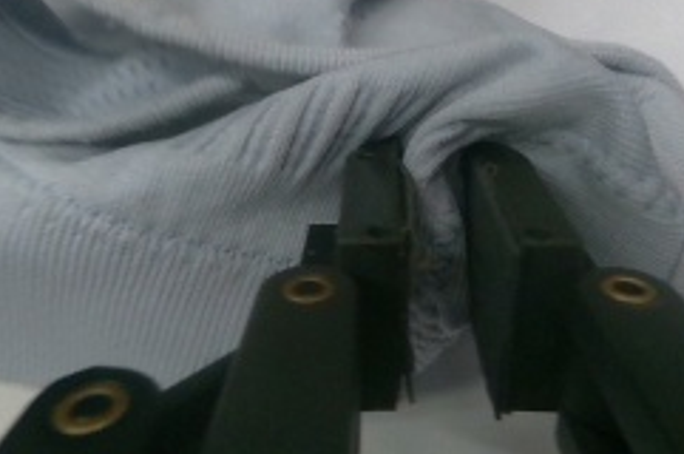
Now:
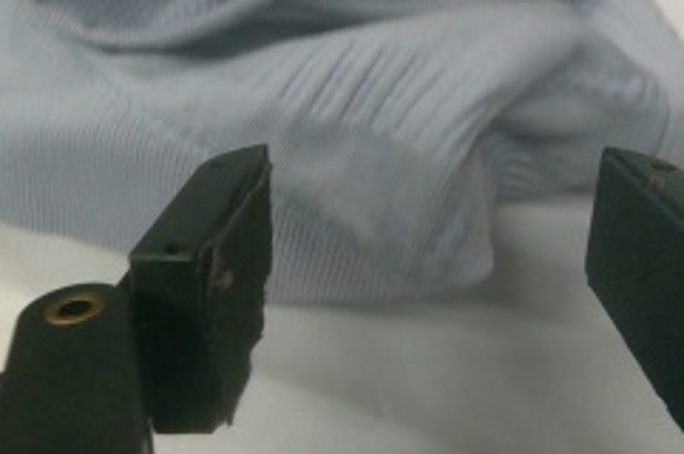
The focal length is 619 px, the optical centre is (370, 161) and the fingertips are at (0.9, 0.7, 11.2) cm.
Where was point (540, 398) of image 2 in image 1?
out of view
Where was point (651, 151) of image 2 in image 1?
[660, 280]
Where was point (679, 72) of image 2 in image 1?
out of view
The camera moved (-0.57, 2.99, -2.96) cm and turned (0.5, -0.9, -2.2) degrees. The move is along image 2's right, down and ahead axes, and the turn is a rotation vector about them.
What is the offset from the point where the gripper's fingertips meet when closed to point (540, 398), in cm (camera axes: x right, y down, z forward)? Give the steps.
Match in image 1: out of view, so can't triangulate
Depth ≈ 14.2 cm
Right of the camera = (x - centre x) * depth / focal length = (540 - 370) * 14.2 / 619 = 3.9 cm
Down from the camera = (y - centre y) * depth / focal length = (398 - 161) * 14.2 / 619 = 5.4 cm
Offset = (right, down, depth) - fingertips = (3.9, 5.4, 14.2) - (0.9, 0.7, 11.2) = (3.0, 4.7, 3.0) cm
Between the fingers? no
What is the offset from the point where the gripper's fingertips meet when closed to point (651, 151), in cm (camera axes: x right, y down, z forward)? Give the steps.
Match in image 1: (660, 280)
Lens distortion: small
With the camera's turn undone = (660, 280) rotated by (-0.5, 0.9, 2.2) degrees = (668, 298)
Parallax in y = 298 - 151 = 147 px
Pixels from centre = 298 - 161 = 137 px
Depth = (focal length * move down - pixels from centre * move ahead) / parallax = (619 * 2.99 - 137 * (-2.96)) / 147 = (1850.81 - (-405.52)) / 147 = 2256.33 / 147 = 15.3 cm
Right of the camera = (x - centre x) * depth / focal length = (651 - 370) * 15.3 / 619 = 6.9 cm
Down from the camera = (y - centre y) * depth / focal length = (151 - 161) * 15.3 / 619 = -0.2 cm
Offset = (right, down, depth) - fingertips = (6.9, -0.2, 15.3) - (0.9, 0.7, 11.2) = (6.0, -0.9, 4.1) cm
Between the fingers? no
